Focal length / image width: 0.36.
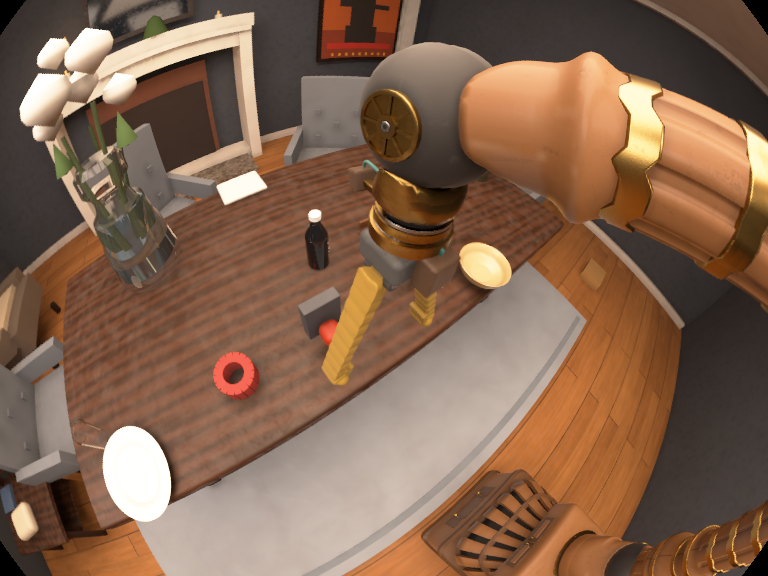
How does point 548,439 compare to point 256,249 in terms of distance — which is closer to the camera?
point 256,249

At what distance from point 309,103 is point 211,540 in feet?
8.66

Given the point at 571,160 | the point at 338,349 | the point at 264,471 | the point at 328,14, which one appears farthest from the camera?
the point at 328,14

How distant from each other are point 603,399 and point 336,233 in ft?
6.84

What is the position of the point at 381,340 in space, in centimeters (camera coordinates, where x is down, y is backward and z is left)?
(14.0, -72.9, 0.7)

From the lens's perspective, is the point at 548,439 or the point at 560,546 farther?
the point at 548,439

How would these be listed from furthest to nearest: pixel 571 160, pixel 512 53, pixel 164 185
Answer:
pixel 512 53 > pixel 164 185 > pixel 571 160

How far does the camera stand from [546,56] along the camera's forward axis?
1.98 m

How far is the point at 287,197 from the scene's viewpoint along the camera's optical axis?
1.04 metres

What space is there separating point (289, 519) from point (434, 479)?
73.5cm

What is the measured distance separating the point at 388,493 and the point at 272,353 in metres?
0.96

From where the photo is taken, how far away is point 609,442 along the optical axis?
125.6cm

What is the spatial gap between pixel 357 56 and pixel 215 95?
181.3 centimetres

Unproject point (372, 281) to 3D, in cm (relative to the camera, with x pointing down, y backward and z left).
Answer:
(-0.5, -23.4, 1.0)

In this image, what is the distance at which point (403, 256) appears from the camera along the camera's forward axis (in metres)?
0.20

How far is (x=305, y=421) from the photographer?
580mm

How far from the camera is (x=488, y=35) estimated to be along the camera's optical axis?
231.2cm

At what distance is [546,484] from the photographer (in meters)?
1.12

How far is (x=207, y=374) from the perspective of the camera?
600 millimetres

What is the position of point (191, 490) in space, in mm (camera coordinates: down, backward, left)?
(486, -422, 462)

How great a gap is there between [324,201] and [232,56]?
2.59 metres

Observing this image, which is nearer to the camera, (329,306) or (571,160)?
(571,160)

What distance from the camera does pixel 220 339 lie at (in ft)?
2.17
